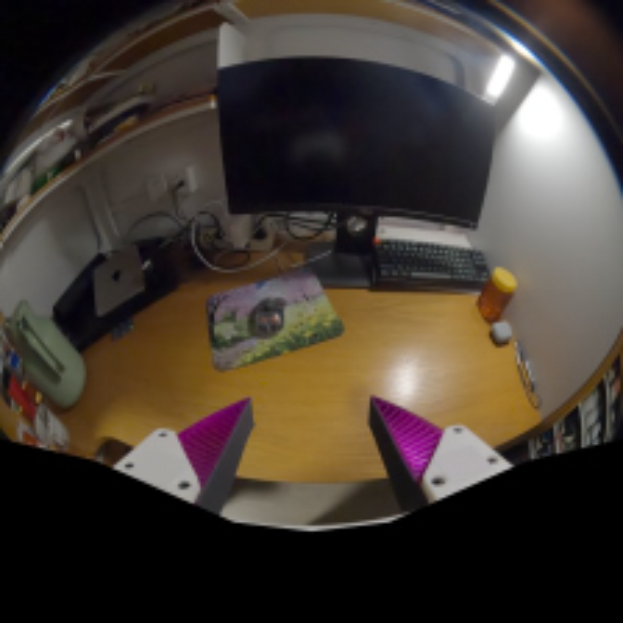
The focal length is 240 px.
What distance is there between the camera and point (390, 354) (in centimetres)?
44.7

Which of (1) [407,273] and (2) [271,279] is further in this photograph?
(2) [271,279]

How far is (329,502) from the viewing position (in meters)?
0.839

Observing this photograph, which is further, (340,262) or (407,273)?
(340,262)

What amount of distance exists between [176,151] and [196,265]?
38.5cm

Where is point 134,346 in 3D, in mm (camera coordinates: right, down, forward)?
(-409, 82, 447)

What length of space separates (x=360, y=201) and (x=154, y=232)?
2.497ft

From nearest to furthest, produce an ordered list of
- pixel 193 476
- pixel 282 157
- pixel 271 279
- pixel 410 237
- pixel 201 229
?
pixel 193 476 < pixel 282 157 < pixel 271 279 < pixel 410 237 < pixel 201 229

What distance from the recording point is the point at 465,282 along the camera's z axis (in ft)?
1.769

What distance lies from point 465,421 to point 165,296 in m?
0.739

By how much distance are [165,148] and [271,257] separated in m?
0.517

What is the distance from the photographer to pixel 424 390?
15.39 inches

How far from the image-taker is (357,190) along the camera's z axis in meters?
0.423

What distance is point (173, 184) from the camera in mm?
593

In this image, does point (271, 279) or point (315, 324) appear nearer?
point (315, 324)

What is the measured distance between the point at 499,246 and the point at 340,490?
44.83 inches

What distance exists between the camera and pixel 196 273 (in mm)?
617

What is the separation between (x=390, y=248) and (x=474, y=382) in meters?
0.370

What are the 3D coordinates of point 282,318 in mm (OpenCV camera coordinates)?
(-58, 15, 474)

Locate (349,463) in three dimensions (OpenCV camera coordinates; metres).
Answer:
(0.056, 0.230, 0.312)

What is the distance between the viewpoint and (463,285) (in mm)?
547

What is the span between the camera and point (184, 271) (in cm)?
62.8

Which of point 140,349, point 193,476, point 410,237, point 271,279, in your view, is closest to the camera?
point 193,476
